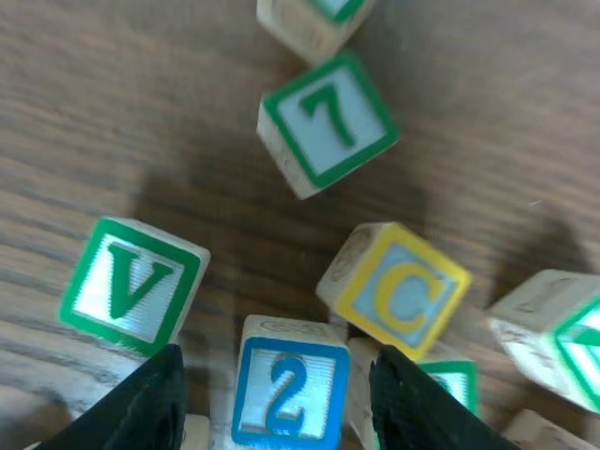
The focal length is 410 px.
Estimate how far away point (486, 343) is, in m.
0.146
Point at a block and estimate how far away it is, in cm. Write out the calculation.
Location: (326, 130)
Edge pixels: (297, 78), (351, 170)
Size in the image = sqrt((351 - 297)^2 + (170 - 78)^2) = 107 px
Actual size: about 2.9 cm
Distance from the camera = focal length * actual size / size in the image = 410 * 2.9 / 107 = 11.1 cm
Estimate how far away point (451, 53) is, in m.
0.147
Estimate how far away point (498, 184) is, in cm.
14.7
